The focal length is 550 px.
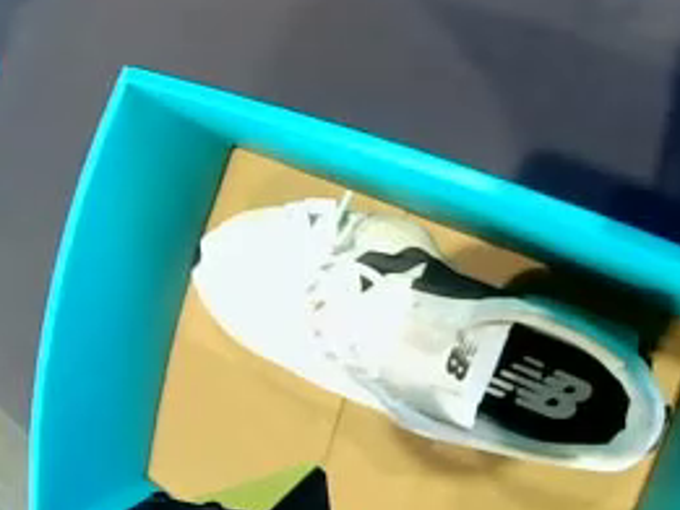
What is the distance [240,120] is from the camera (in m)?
0.281

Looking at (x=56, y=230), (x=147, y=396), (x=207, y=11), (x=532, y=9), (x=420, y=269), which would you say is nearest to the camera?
(x=420, y=269)

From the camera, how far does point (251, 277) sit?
318 millimetres

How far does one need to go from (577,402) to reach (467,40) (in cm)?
25.7

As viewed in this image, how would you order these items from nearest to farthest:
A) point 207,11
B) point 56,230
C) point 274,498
point 274,498, point 207,11, point 56,230

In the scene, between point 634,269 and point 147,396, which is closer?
point 634,269

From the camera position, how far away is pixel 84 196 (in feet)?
0.938

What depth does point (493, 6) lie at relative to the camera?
14.23 inches

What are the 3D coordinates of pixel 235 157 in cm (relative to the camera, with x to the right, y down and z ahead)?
(-8.1, -7.1, 40.7)

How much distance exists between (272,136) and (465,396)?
168 mm

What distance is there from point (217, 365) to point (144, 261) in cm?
9.6

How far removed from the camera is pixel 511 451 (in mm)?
243

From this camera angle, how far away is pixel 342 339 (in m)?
0.275

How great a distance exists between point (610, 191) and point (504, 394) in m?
0.153

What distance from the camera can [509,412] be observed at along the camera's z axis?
0.902 feet

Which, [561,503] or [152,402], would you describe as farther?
[152,402]

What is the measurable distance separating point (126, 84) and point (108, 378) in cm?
18.8

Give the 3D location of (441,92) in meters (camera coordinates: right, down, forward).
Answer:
(0.066, -0.113, 0.368)

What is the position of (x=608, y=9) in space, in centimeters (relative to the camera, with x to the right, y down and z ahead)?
(18.1, -18.2, 33.4)

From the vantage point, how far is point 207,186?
397 mm

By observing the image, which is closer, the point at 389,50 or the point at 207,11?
the point at 389,50

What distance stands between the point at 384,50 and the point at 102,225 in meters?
0.227

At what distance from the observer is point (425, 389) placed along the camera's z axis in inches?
9.82
